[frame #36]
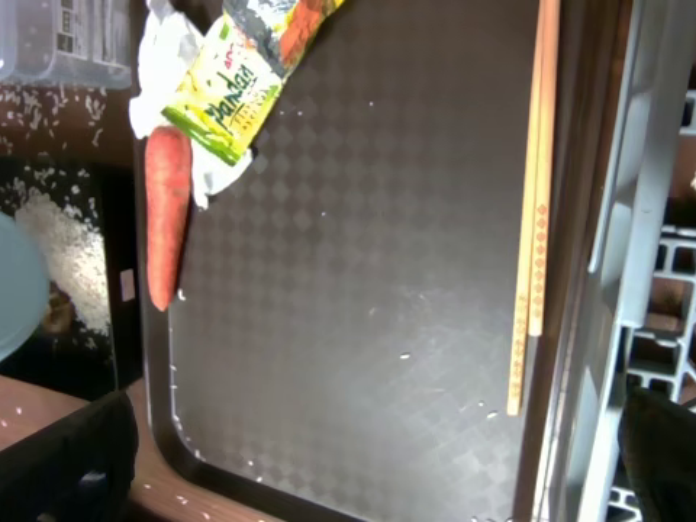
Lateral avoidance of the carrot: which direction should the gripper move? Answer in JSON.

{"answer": "right"}

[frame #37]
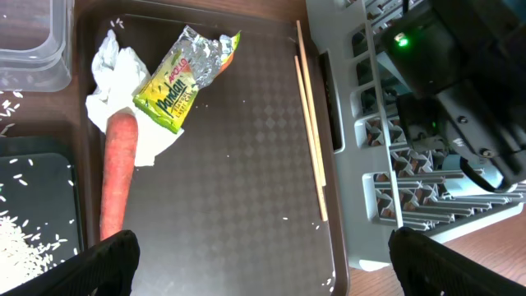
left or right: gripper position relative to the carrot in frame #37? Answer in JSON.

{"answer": "right"}

